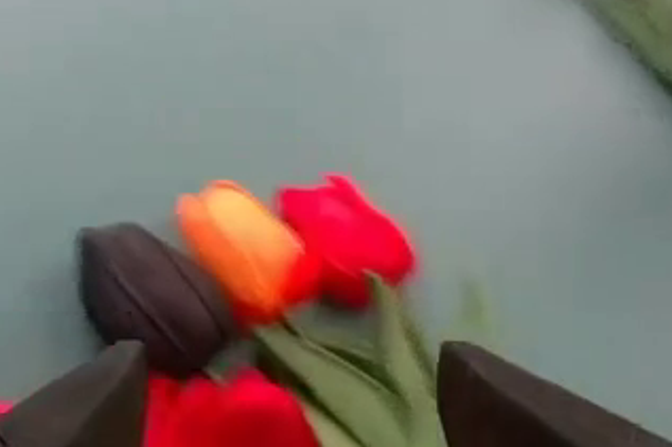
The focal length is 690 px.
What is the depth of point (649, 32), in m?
0.376
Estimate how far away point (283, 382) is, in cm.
19.2
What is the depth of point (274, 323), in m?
0.194
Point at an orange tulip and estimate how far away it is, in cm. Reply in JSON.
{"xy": [249, 251], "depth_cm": 18.8}
